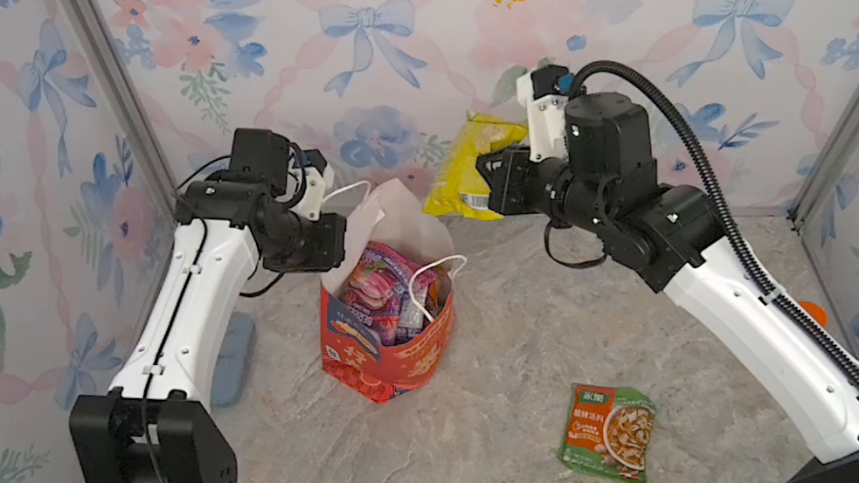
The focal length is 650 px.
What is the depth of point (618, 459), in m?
0.913
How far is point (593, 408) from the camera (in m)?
0.963
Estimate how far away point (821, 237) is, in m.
1.216
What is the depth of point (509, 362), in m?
1.027
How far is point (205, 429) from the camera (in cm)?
47.9
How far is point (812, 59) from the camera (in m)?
1.032
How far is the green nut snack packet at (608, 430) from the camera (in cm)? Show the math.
Real size ≈ 12.4 cm
Opposite edges: (564, 422), (652, 439)
Size in the image = √((652 - 564)² + (439 - 422)²) = 90 px
Depth = focal length · real size / size in the image = 650 · 12.4 / 90 = 89.6 cm
